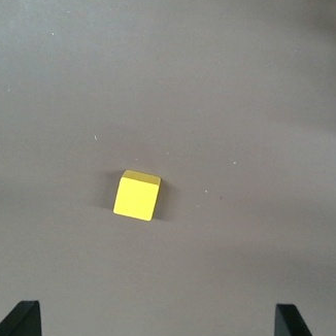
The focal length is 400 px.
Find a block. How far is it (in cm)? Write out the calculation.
Pixel: (136, 195)
Endpoints: (116, 190), (156, 199)
Size in pixels = √((156 - 116)² + (199 - 190)²) = 41 px
Actual size ≈ 5.2 cm
Distance = focal length · actual size / size in pixels = 400 · 5.2 / 41 = 50.7 cm
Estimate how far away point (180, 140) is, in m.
0.541
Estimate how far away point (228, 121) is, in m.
0.535
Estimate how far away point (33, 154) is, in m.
0.548
